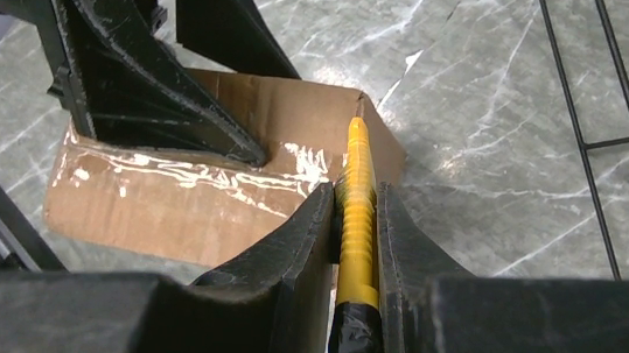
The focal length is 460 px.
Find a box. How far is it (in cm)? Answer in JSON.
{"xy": [189, 192], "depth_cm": 23.5}
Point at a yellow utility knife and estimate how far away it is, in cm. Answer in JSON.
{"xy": [360, 199], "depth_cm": 13.1}
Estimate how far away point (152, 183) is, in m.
0.238
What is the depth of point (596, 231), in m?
0.382
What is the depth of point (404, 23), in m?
0.466
